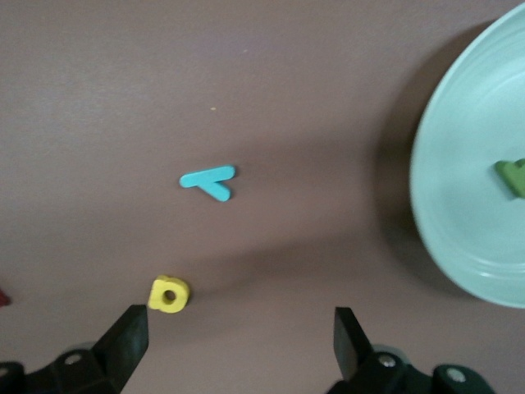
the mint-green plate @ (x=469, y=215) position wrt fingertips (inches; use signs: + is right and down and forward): +6.1, -1.6, +2.4
